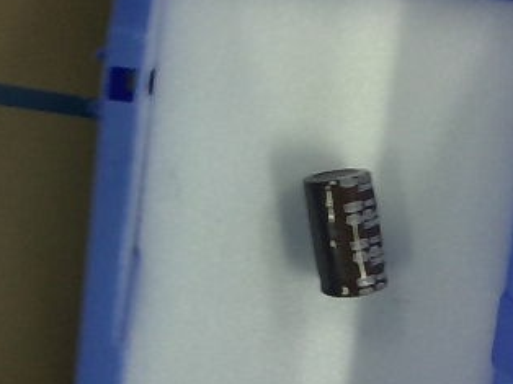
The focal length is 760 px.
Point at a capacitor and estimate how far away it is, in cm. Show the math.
Pixel: (342, 198)
Endpoints: (336, 171), (356, 297)
Size in pixels = √((356 − 336)² + (297 − 171)²) = 128 px
Physical size ≈ 5.7 cm
Distance = focal length × physical size / size in pixels = 760 × 5.7 / 128 = 33.8 cm
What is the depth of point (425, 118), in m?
0.36
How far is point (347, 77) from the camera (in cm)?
35.2
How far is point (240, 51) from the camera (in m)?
0.35
